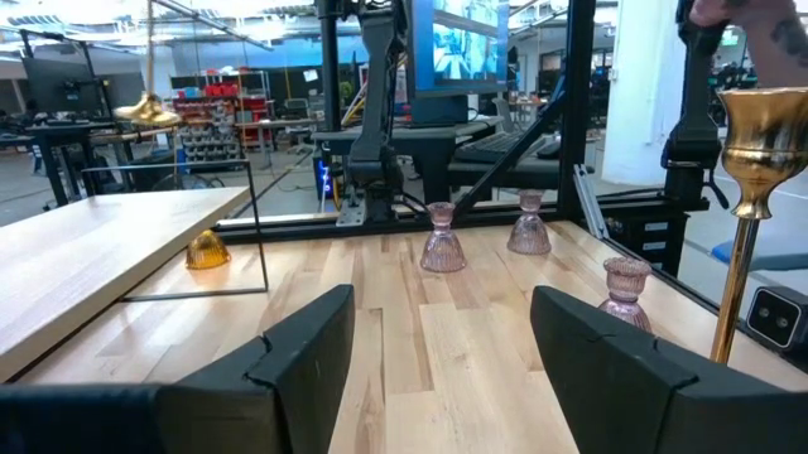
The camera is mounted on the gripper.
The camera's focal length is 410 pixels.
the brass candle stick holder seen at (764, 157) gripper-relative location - 11.1 centimetres right, then 3.2 centimetres up, then 4.2 centimetres forward
